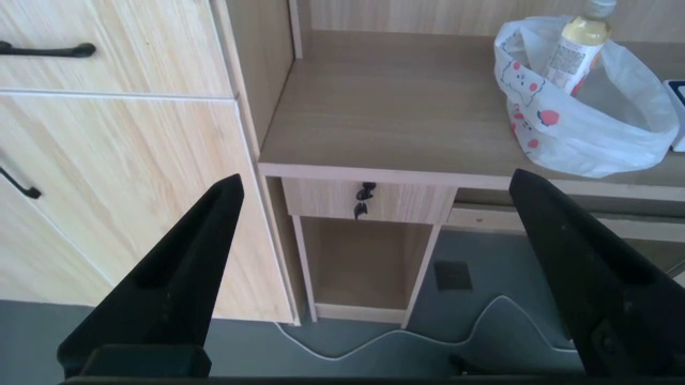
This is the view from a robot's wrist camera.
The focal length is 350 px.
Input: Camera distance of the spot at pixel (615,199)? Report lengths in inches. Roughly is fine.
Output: 23 inches
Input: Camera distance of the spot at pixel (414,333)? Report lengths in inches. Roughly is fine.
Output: 41 inches
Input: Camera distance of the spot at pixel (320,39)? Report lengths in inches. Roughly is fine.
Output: 31 inches
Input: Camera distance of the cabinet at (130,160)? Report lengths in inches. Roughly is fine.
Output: 22 inches
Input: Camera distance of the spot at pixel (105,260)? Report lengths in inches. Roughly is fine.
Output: 31 inches
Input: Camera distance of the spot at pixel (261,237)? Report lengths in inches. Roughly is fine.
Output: 27 inches
